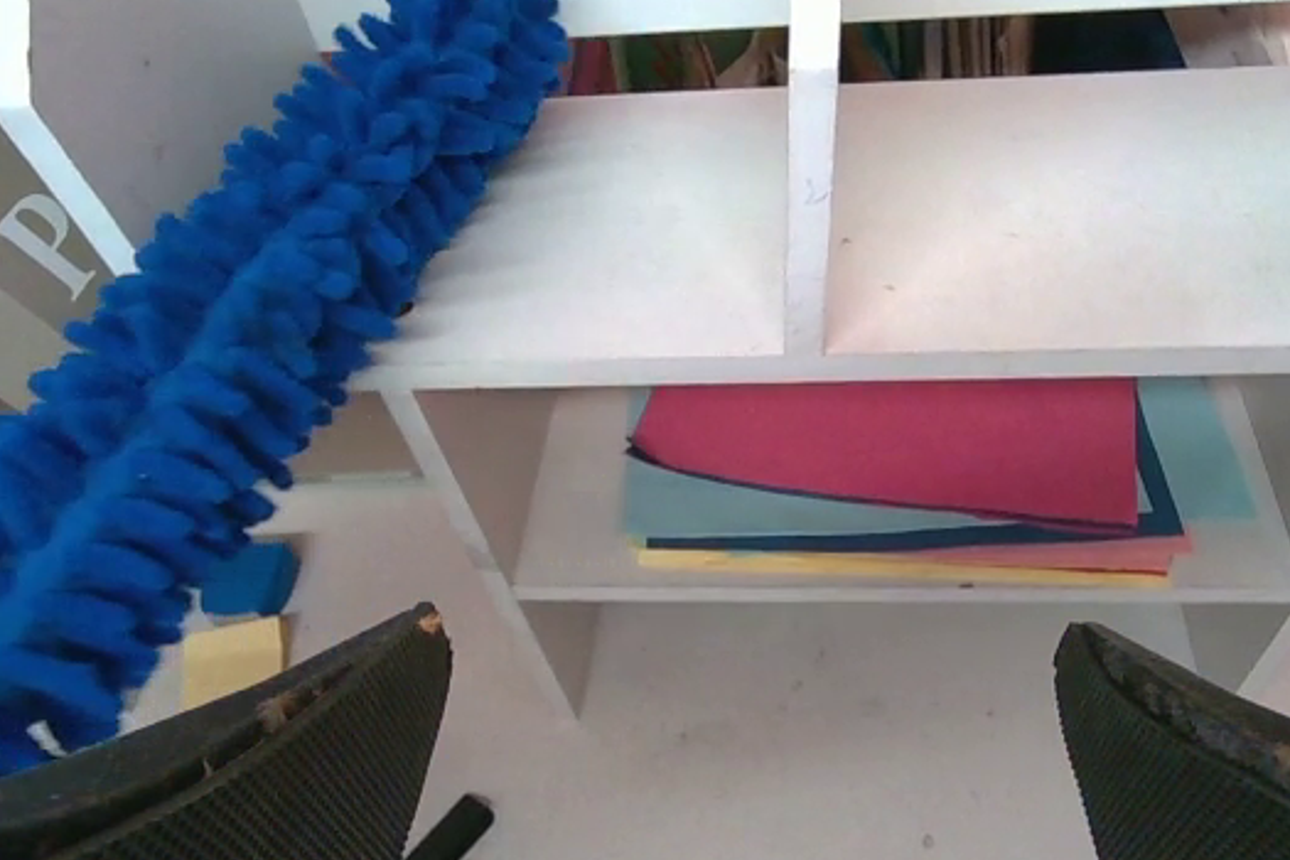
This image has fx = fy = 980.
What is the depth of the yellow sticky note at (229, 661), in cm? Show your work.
Physical size: about 5.4 cm
Endpoints: (182, 673), (284, 648)
Size in pixels = sqrt((284 - 182)^2 + (673 - 648)^2) = 105 px
Depth = focal length * physical size / size in pixels = 980 * 5.4 / 105 = 50.4 cm
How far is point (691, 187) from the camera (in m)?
0.335
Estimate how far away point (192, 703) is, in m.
0.506
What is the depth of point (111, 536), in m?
0.223
